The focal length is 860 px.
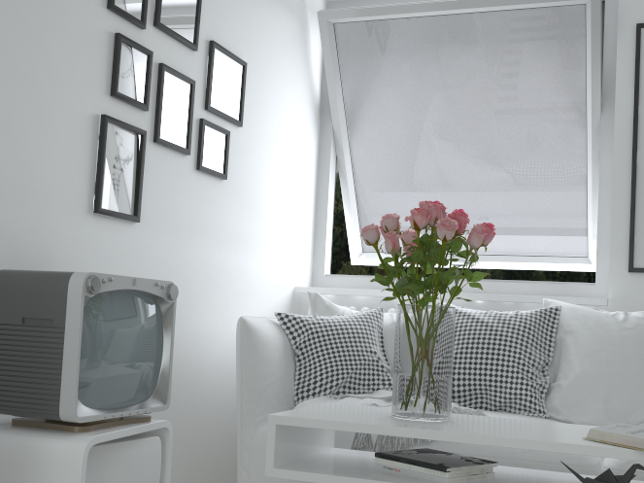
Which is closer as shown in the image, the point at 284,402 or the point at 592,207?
the point at 284,402

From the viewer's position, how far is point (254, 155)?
3686mm

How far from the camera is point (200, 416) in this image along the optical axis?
3.28 m

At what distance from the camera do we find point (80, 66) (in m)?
2.59

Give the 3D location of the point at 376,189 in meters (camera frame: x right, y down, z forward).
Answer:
(0.28, -0.26, 4.44)

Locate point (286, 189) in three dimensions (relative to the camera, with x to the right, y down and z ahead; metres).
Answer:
(-0.17, -0.24, 3.99)

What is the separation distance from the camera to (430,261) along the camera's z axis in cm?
225

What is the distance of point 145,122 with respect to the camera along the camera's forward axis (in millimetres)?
2910

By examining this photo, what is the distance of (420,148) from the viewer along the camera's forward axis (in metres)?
4.27

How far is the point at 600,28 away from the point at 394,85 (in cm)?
98

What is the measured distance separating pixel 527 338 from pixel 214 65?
159cm

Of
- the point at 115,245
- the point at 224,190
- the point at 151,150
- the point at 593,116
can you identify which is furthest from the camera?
the point at 593,116

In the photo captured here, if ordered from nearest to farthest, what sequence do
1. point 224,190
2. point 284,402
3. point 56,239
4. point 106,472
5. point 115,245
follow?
point 106,472 < point 56,239 < point 115,245 < point 284,402 < point 224,190

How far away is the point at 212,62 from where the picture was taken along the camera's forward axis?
329 cm

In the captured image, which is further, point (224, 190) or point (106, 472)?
point (224, 190)

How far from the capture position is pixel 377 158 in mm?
4373

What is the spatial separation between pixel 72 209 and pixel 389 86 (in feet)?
6.75

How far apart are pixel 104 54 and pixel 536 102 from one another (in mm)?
2099

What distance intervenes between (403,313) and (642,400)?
1.18m

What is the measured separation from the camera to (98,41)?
105 inches

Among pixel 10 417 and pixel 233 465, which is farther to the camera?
pixel 233 465

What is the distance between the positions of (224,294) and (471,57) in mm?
1611

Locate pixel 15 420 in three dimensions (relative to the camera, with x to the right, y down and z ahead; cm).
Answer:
(-74, 43, 207)
